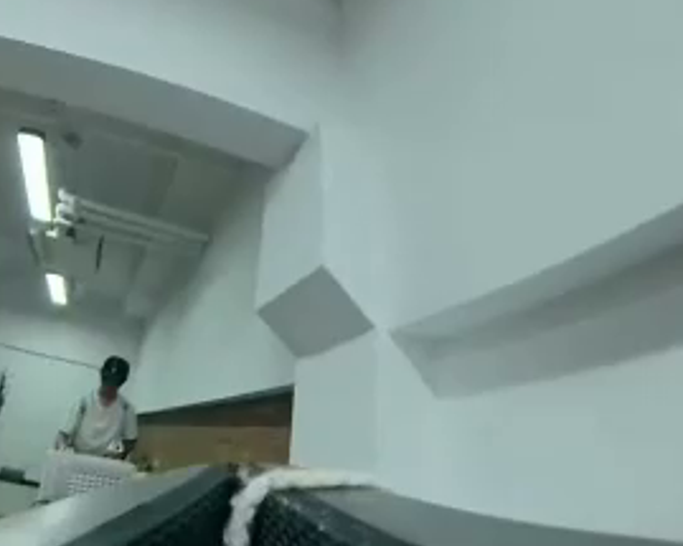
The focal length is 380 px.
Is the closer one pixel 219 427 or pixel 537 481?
pixel 537 481

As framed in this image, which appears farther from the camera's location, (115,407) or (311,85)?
(115,407)

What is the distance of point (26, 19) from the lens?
778 mm

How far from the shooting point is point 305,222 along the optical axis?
3.553ft

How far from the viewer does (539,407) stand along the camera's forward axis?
0.76m

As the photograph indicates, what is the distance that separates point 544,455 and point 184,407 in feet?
8.22

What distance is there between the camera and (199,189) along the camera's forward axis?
2.95 metres

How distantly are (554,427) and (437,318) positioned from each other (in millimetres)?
329

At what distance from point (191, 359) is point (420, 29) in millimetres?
2475

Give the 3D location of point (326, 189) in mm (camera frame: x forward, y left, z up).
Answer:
(1046, 37, 228)

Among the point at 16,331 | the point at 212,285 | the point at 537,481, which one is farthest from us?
the point at 16,331

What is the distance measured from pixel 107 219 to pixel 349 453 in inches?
108.57

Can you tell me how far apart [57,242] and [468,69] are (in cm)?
378.6

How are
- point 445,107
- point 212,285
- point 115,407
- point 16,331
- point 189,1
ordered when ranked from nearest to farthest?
point 445,107, point 189,1, point 115,407, point 212,285, point 16,331

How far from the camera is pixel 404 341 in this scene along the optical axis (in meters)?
0.99

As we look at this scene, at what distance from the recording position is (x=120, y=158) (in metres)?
2.71

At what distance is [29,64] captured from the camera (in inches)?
32.49

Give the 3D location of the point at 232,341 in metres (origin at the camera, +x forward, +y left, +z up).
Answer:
(2.031, 0.589, -0.383)

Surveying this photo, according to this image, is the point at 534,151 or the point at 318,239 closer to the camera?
the point at 534,151

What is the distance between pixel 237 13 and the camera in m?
1.28

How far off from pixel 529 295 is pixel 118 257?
14.071 feet

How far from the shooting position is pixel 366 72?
1367mm

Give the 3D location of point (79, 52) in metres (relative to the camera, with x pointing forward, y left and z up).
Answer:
(0.853, 0.723, 0.671)
